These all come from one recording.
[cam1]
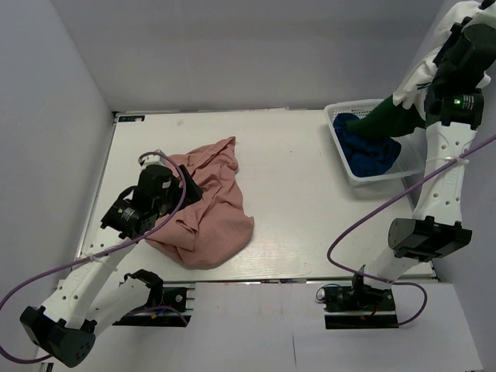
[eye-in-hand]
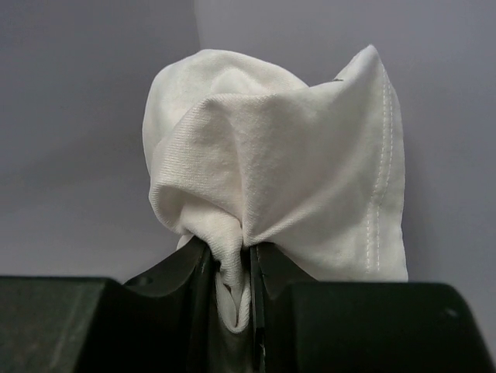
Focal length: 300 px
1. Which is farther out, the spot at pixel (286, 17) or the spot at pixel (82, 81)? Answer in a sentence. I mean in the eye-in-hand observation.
The spot at pixel (82, 81) is the farther one.
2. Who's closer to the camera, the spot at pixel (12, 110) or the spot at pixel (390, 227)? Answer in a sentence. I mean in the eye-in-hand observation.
The spot at pixel (390, 227) is closer to the camera.
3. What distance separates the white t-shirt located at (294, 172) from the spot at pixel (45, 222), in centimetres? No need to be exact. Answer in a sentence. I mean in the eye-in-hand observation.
That's roughly 49 centimeters.
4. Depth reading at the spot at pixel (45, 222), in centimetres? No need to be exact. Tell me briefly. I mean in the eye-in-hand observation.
47 centimeters from the camera.
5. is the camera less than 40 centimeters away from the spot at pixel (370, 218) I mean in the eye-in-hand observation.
yes
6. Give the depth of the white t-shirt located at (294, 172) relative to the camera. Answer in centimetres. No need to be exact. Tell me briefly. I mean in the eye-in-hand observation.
11 centimeters.
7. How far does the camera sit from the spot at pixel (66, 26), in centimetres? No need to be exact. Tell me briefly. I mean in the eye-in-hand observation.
32 centimeters, roughly.
